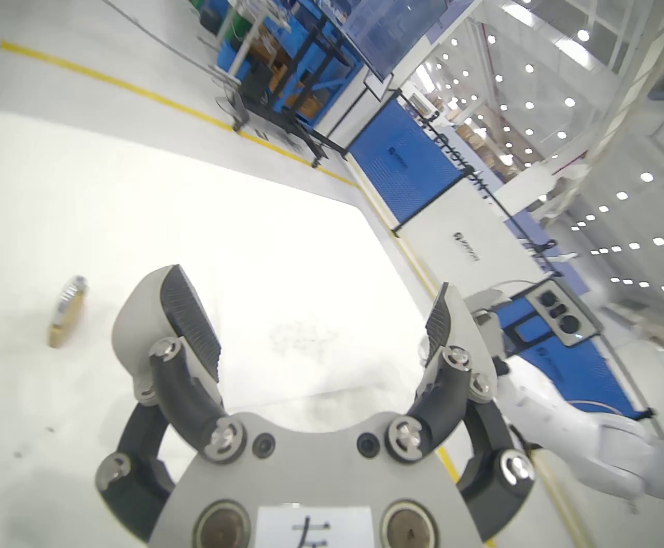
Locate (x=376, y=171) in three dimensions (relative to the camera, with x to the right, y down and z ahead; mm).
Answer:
(743, -1393, 3330)

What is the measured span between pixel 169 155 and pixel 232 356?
0.319m

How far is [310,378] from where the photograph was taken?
13.43 inches

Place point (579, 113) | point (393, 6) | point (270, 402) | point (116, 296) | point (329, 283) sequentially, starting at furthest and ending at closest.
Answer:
point (579, 113) → point (393, 6) → point (329, 283) → point (270, 402) → point (116, 296)

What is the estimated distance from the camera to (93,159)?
0.920 feet

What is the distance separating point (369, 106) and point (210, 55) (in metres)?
1.895

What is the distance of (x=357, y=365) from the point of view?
0.422m

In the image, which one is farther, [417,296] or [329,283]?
[417,296]

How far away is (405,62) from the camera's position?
8.990ft

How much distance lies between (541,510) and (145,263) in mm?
3909

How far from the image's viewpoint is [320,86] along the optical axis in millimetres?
2556

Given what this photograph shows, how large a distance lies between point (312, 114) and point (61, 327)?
332.8 cm

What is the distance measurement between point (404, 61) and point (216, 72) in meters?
2.090

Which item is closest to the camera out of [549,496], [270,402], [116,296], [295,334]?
[116,296]

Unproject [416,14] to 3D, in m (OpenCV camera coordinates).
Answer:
(0.782, -2.146, 1.880)

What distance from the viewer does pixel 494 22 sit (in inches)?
209.45

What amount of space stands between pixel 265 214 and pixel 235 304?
8.09 inches

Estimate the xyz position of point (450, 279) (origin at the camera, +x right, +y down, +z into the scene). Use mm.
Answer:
(1521, 56, 2906)

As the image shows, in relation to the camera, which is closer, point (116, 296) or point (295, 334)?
point (116, 296)

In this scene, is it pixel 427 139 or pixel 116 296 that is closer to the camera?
pixel 116 296

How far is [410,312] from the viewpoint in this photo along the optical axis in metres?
0.691

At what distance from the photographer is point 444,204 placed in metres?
2.854

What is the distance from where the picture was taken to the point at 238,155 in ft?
5.819
